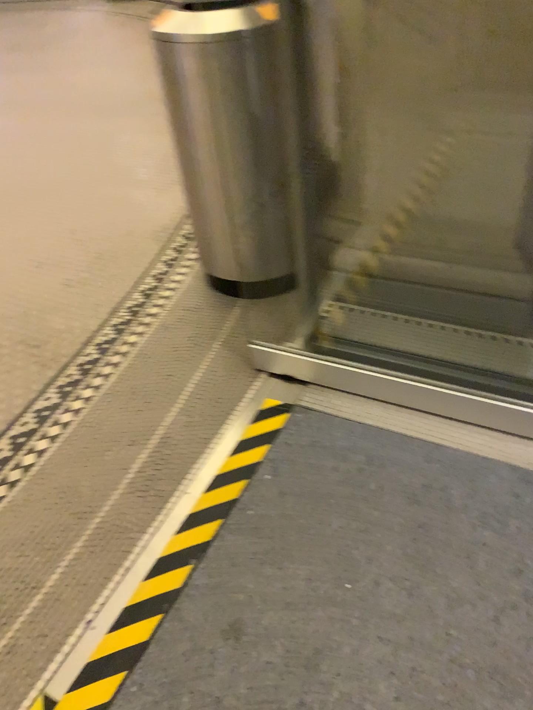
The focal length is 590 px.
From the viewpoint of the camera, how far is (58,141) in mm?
4359

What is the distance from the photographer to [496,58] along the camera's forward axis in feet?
5.53

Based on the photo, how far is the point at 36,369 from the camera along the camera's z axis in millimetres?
2229

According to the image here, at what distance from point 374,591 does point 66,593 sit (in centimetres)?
77

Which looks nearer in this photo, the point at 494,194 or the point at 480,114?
the point at 480,114

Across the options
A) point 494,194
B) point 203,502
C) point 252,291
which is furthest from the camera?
point 252,291

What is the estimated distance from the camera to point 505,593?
4.47ft

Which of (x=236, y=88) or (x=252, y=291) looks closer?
(x=236, y=88)

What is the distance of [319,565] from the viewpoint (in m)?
1.47

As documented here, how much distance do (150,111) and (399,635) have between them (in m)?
4.39

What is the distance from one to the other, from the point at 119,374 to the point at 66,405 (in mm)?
213

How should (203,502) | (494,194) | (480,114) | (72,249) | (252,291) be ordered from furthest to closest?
(72,249) → (252,291) → (494,194) → (480,114) → (203,502)

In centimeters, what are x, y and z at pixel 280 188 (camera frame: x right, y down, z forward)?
(5, -57, 212)

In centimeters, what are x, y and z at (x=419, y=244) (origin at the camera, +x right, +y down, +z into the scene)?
(56, -38, 214)

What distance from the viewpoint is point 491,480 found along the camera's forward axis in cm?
161

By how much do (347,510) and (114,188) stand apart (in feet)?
8.78

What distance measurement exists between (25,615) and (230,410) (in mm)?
821

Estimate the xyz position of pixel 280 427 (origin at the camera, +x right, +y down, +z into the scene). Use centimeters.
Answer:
(5, 25, 185)

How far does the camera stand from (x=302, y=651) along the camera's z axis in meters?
1.31

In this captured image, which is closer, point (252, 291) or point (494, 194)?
point (494, 194)

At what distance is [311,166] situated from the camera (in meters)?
2.12

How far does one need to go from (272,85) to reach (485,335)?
114 cm

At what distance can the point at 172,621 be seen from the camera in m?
1.40
